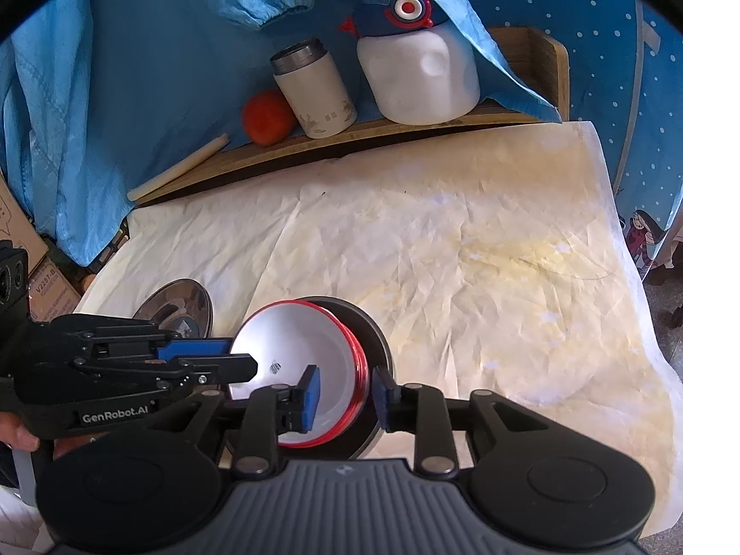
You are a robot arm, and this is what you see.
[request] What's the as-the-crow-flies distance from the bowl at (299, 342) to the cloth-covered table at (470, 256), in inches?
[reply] Approximately 6.6 inches
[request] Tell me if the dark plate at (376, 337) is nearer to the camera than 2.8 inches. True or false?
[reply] False
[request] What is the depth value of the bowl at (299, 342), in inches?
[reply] Approximately 7.1 inches
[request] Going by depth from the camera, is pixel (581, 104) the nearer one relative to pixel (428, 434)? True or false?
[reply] False
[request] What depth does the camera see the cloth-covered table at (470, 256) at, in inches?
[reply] Approximately 10.2 inches
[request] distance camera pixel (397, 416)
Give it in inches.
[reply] Approximately 3.9 inches
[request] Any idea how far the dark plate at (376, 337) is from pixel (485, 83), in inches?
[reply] Approximately 11.0 inches
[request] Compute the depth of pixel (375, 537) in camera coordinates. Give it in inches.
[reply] Approximately 1.5 inches
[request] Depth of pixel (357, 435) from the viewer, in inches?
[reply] Approximately 6.1 inches
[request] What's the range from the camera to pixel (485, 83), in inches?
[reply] Approximately 9.7 inches
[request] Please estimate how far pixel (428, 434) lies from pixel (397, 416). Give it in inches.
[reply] Approximately 1.3 inches
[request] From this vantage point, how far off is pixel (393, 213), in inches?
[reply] Approximately 12.6 inches
